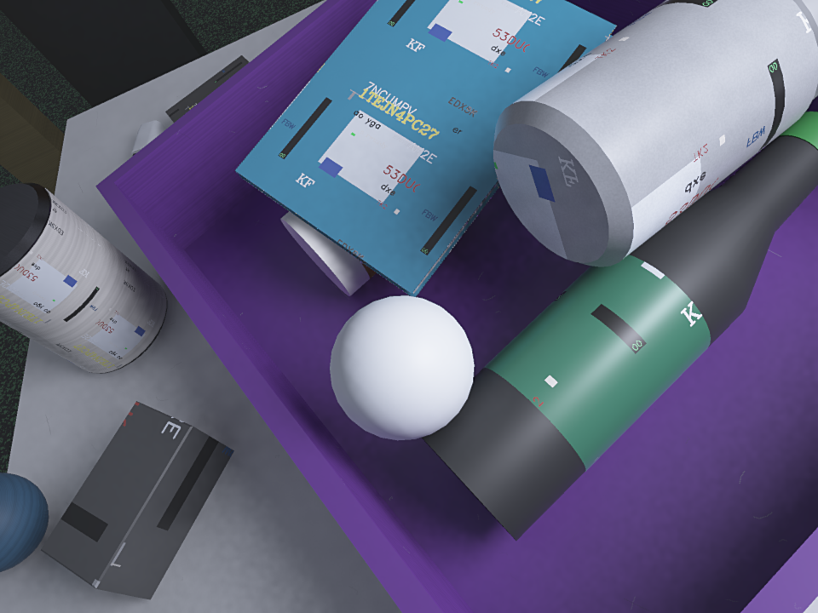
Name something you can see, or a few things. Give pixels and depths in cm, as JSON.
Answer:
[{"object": "ball", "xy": [401, 368], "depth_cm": 22.1}, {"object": "can", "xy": [72, 284], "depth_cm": 35.2}]

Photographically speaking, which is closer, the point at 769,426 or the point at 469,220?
the point at 769,426

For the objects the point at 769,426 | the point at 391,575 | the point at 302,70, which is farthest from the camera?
the point at 302,70

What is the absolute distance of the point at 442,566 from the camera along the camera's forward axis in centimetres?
27.9

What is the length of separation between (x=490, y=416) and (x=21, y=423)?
33.5cm

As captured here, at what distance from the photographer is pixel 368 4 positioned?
1.406 feet

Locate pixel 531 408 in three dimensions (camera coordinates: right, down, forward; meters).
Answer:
(0.047, 0.039, 0.241)

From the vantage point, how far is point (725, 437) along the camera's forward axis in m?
0.27

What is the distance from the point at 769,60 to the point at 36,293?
36.2cm

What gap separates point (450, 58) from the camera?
0.34 m

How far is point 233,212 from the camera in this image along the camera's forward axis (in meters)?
0.45

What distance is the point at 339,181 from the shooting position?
0.33 metres

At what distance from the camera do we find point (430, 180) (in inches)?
12.61

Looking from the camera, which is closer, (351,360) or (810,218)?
(351,360)

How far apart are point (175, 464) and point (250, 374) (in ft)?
0.25

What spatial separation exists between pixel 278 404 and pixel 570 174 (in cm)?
14.9

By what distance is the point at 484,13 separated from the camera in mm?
342

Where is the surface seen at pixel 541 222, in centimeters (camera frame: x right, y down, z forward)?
(5.6, -3.5, 26.4)
